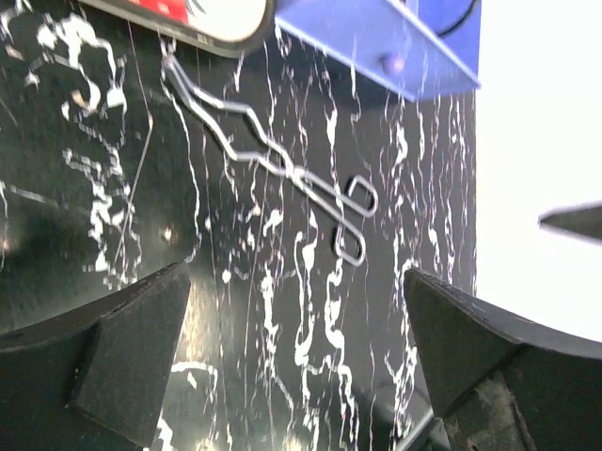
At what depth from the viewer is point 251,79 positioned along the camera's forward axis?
242 millimetres

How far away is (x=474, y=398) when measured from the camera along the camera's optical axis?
0.09 meters

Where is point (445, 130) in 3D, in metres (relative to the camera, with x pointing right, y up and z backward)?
(0.192, 0.133, -0.491)

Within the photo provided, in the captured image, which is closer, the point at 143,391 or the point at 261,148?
the point at 143,391

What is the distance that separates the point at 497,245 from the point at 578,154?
0.19 meters

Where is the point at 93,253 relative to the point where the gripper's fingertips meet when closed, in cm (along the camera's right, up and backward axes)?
(-9.8, 0.8, -2.5)

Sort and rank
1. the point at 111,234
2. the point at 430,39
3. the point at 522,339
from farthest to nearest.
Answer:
the point at 430,39
the point at 111,234
the point at 522,339

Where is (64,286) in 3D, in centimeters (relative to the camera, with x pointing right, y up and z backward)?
(-10.8, -2.6, -16.5)

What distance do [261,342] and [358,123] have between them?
21.0 centimetres

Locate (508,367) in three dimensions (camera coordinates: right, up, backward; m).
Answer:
(0.044, -0.029, -0.077)

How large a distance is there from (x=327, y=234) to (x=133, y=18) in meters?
0.20

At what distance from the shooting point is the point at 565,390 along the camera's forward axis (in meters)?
0.06

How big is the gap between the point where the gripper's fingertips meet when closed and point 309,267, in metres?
0.14

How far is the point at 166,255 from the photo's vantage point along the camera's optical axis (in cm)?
20.2

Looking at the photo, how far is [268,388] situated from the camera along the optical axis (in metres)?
0.27

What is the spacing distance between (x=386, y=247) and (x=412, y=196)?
0.08 metres

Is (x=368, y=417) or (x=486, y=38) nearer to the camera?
(x=368, y=417)

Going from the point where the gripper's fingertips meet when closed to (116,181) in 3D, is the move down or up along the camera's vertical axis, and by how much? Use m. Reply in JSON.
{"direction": "up", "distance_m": 0.043}

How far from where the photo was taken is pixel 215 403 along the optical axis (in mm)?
231

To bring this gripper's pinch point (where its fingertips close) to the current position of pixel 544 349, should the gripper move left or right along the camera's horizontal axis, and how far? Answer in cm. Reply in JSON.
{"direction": "right", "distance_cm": 4.7}

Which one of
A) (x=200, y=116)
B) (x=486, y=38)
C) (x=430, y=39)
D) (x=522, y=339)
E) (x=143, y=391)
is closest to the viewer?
(x=522, y=339)

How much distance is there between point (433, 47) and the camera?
283 mm

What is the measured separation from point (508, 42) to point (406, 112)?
0.34m

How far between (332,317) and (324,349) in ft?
0.09

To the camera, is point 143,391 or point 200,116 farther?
point 200,116

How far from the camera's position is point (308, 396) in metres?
0.30

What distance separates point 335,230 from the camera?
317mm
